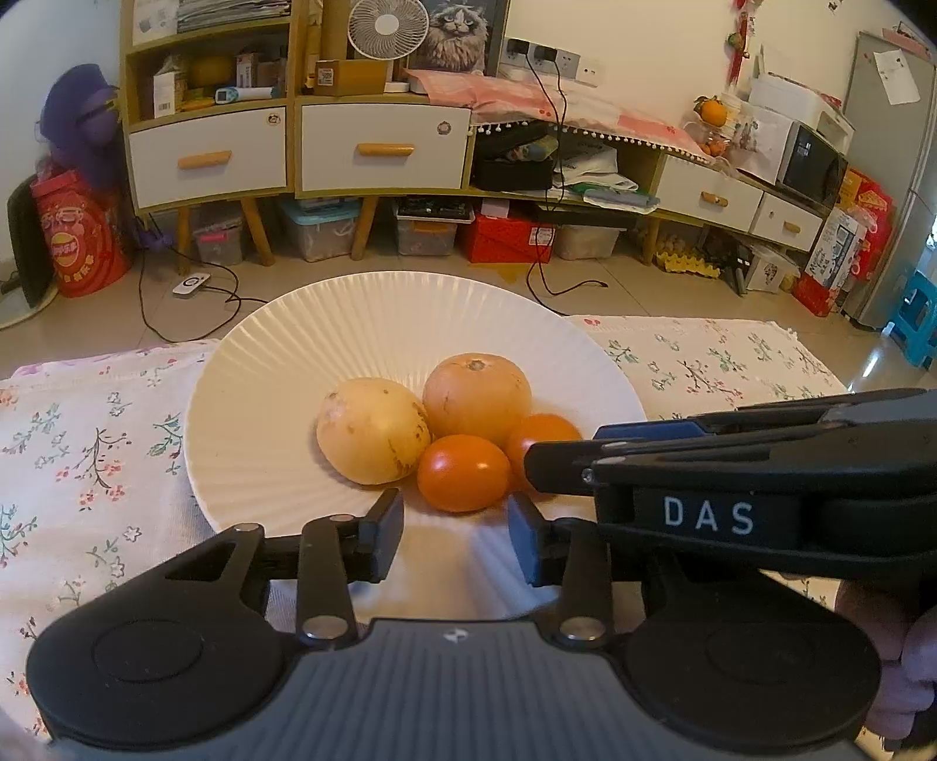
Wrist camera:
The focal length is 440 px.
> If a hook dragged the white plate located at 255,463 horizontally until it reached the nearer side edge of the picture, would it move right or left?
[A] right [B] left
[B]
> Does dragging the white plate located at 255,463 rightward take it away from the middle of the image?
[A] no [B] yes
[A]
